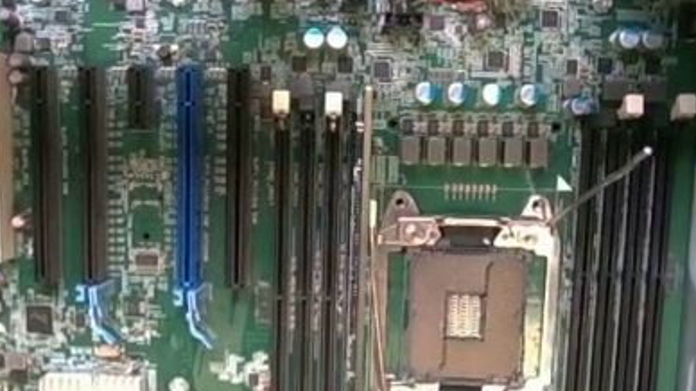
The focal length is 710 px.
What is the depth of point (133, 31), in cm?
29.1
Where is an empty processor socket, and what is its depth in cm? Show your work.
Location: (460, 318)
Endpoints: (469, 255), (469, 382)
Apparent span = 382 - 255 = 127 px
Physical span ≈ 5.4 cm
Distance = focal length × physical span / apparent span = 710 × 5.4 / 127 = 30.2 cm
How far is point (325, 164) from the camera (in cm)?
29.0
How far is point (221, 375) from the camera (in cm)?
30.5
